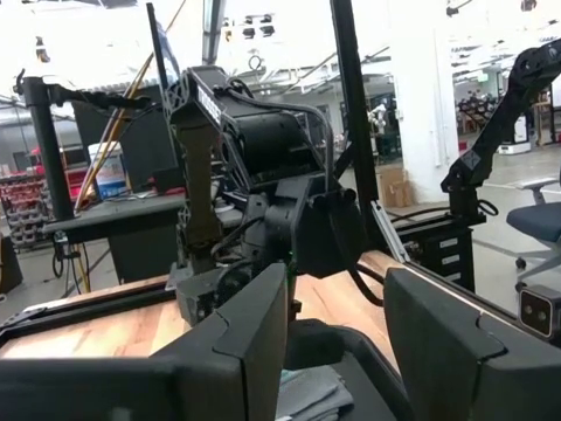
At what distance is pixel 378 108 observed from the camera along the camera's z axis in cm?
482.8

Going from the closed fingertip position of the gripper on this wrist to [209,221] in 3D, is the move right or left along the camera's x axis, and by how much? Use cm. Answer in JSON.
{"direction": "left", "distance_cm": 15.1}

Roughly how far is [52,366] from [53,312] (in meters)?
0.855

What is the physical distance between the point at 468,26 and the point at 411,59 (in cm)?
150.3

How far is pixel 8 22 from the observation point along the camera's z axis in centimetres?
404.7

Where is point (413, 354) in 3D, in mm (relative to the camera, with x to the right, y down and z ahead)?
(29, 32, 82)

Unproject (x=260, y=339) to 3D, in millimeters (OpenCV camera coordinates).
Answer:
(-4, 23, 69)

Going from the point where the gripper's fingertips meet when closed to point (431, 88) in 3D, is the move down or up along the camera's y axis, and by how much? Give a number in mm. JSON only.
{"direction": "up", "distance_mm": 1272}

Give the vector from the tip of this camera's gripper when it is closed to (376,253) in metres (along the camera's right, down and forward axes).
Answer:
(0.192, 0.072, 0.699)

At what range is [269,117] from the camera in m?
0.329

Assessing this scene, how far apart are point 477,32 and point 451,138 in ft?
6.125

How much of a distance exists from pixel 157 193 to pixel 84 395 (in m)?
1.373

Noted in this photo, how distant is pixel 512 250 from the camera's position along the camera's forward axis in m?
2.666

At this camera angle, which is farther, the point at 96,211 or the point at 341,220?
the point at 96,211

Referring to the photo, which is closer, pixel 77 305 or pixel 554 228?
pixel 77 305

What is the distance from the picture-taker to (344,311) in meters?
0.586

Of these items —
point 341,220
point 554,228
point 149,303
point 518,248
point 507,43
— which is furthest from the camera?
point 507,43

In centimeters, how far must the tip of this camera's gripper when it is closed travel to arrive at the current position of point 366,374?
35.7

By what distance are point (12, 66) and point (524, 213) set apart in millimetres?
4995

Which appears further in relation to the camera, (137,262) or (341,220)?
(137,262)

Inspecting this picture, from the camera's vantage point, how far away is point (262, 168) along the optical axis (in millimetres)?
316

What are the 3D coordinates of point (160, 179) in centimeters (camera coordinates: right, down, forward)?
(-40.5, -10.5, 130.9)

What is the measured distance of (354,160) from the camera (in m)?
0.809

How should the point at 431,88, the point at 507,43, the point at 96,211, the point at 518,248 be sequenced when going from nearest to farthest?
the point at 96,211, the point at 518,248, the point at 431,88, the point at 507,43

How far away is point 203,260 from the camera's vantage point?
76.8cm

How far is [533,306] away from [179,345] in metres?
0.477

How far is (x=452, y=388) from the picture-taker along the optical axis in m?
0.065
